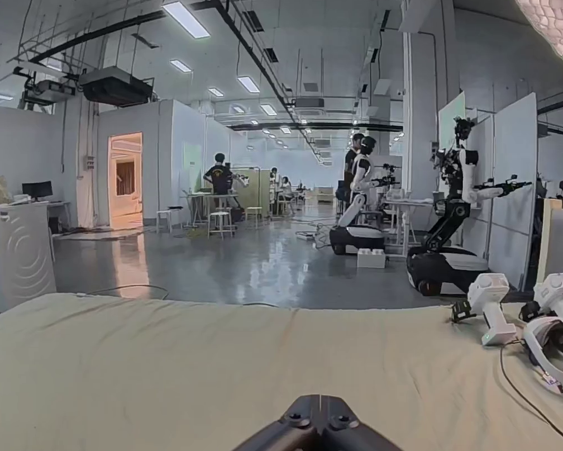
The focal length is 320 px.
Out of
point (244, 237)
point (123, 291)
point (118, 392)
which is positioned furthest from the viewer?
point (244, 237)

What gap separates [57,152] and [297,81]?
6002mm

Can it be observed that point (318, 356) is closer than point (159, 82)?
Yes

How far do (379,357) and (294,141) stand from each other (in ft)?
22.528

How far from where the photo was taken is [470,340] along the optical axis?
0.691 m

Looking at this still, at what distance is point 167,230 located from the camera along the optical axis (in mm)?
6447

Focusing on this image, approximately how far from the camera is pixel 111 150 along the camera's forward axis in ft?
22.840

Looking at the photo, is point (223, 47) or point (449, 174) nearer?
point (449, 174)

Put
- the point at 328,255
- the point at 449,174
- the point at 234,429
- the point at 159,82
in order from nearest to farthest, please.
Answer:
1. the point at 234,429
2. the point at 449,174
3. the point at 328,255
4. the point at 159,82

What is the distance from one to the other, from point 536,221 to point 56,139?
8726 millimetres

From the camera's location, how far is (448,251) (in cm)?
253.1

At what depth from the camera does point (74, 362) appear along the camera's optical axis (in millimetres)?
613

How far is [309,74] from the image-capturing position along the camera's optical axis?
7377mm

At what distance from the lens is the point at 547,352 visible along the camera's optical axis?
0.533 meters

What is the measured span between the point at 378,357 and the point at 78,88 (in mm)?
8213

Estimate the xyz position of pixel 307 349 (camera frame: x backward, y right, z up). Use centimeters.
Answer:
(-71.9, 5.8, -29.5)

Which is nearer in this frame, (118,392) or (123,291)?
(118,392)

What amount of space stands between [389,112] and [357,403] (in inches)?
286.55

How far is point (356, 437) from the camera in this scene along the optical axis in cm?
7.1

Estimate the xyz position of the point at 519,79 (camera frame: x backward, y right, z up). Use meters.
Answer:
(-5.304, 5.154, 3.488)

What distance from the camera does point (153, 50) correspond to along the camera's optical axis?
6.139m

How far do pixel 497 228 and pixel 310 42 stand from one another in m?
6.008

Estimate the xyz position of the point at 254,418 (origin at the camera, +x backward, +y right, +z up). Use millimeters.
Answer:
(-465, -53, -320)
